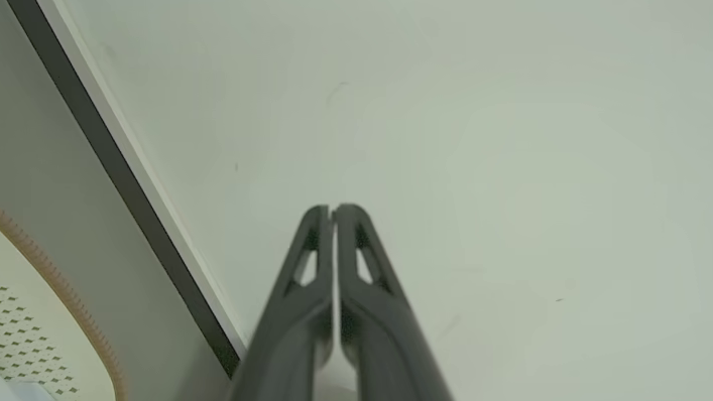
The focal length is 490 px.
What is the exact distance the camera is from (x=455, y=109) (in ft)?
2.021

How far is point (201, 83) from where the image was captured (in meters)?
0.625

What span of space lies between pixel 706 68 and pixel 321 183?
0.479 m

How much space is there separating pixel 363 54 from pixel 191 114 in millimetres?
248

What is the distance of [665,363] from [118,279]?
33.55 inches

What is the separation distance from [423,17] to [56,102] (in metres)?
0.494

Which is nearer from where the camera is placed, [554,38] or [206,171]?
[554,38]

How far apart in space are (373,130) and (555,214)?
0.894 feet

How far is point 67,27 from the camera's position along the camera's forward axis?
0.588 metres

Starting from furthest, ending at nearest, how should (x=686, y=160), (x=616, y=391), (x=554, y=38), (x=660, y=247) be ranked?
1. (x=616, y=391)
2. (x=660, y=247)
3. (x=686, y=160)
4. (x=554, y=38)

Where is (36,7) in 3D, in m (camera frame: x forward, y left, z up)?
(0.578, 0.402, 0.244)

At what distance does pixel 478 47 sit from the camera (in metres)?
0.574

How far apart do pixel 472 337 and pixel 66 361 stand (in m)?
0.594

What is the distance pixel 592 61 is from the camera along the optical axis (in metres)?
0.573

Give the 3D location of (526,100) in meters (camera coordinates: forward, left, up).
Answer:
(0.604, -0.206, 0.122)

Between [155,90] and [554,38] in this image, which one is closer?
[554,38]

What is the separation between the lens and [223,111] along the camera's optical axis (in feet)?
2.110

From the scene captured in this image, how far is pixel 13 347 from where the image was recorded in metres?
0.450

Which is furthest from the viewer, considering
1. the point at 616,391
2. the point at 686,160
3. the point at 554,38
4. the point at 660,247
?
the point at 616,391

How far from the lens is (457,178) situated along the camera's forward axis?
66.7cm

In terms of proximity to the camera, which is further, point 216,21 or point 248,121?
point 248,121

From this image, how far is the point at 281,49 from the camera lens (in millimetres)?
593

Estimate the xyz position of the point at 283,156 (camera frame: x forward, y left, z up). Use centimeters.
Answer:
(67.3, 10.0, 6.1)
